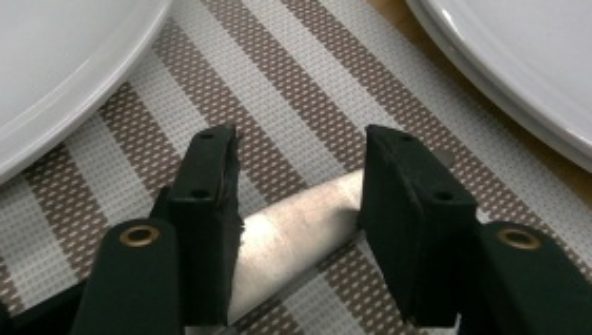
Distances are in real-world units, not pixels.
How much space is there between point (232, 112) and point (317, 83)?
0.03m

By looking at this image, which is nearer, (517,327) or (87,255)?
(517,327)

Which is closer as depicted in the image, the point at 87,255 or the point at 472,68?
the point at 87,255

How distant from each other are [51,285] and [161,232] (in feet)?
0.15

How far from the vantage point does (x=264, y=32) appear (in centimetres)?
14.0

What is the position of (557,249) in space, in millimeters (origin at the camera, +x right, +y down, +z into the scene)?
(36, 11, 67)

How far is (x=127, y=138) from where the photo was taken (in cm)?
11.5

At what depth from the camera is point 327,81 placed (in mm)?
135

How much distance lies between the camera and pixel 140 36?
4.19 inches

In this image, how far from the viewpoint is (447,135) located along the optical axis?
0.13m

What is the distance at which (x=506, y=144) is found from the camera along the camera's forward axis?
13.6cm

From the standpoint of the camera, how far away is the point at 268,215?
0.10 meters

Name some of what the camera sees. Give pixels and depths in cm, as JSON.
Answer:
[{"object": "placemat", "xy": [306, 83], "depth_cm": 13.3}, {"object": "knife", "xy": [296, 237], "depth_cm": 10.5}]

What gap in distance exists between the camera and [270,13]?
144mm

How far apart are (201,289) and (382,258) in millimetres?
34

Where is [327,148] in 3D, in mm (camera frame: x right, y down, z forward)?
(8, -5, 124)

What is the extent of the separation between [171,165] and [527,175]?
0.317 ft

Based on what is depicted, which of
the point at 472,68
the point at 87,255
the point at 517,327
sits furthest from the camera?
the point at 472,68
